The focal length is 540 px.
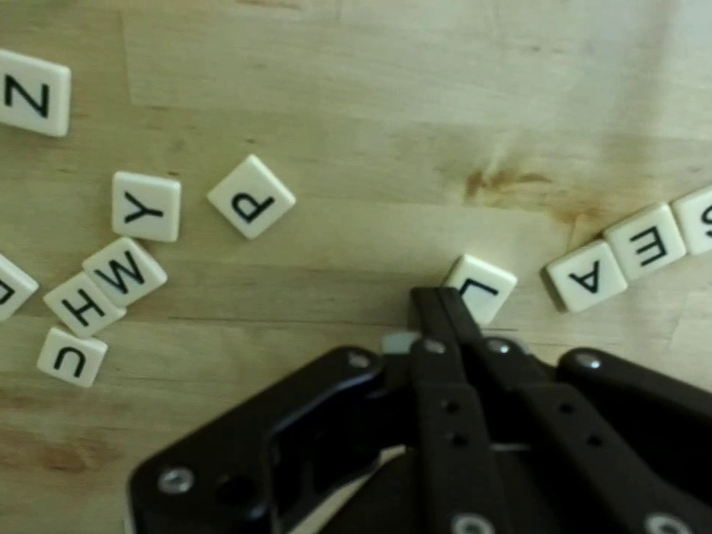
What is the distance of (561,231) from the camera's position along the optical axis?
0.167 metres

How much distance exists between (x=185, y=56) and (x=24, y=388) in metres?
0.130

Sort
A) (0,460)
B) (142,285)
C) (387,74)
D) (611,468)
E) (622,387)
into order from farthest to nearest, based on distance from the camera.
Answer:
(0,460), (142,285), (387,74), (622,387), (611,468)

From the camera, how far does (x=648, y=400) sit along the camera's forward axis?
0.109 m

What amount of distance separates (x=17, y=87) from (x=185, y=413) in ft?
0.384

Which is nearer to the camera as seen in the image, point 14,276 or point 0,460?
point 14,276

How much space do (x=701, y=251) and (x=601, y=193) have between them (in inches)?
1.39

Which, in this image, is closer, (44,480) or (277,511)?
(277,511)

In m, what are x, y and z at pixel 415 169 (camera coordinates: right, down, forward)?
(0.017, -0.028, 0.157)

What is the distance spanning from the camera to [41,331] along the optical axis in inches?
6.99

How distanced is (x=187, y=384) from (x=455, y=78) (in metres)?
0.132

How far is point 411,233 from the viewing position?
0.166 metres

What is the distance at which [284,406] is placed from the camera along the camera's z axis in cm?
10.3

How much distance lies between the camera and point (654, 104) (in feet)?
0.495

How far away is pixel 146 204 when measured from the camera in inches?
6.09

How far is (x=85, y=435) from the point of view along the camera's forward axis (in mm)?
197

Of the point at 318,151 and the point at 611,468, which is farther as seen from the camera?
the point at 318,151

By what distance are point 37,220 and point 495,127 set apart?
13.7 cm

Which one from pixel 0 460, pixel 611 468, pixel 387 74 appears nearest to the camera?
pixel 611 468

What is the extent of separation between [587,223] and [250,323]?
109 mm

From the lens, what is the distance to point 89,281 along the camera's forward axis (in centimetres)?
16.5

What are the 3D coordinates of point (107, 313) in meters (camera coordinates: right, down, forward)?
(-0.079, 0.015, 0.170)

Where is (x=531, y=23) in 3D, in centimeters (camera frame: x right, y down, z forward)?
(4.5, -6.2, 14.1)
